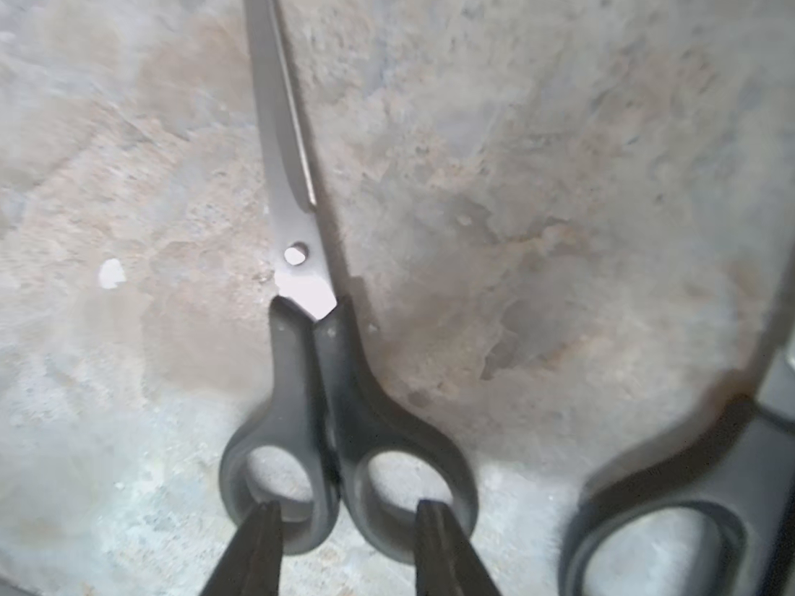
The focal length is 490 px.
The black-handled scissors near (332, 417) is at a depth of 0.115 m.
Depth aside, aligning with the black-handled scissors near (332, 417) needs a move of 0.005 m to the left and 0.001 m up.
